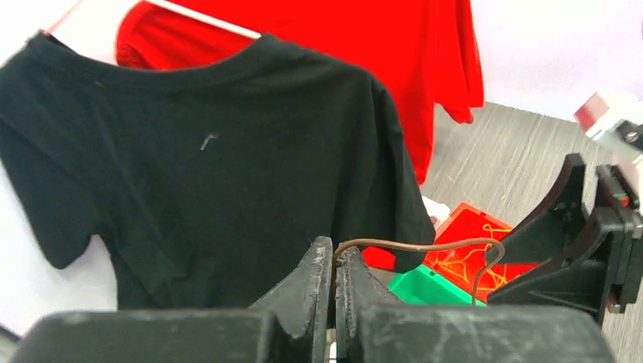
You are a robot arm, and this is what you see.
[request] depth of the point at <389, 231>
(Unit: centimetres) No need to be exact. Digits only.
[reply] 41
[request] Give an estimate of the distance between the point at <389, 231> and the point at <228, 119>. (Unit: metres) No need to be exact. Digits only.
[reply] 0.19
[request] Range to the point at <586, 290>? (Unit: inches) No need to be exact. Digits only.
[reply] 11
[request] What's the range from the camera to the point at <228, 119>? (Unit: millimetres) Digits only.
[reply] 353
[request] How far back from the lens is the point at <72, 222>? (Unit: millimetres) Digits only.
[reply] 486
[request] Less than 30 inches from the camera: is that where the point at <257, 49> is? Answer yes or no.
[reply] yes
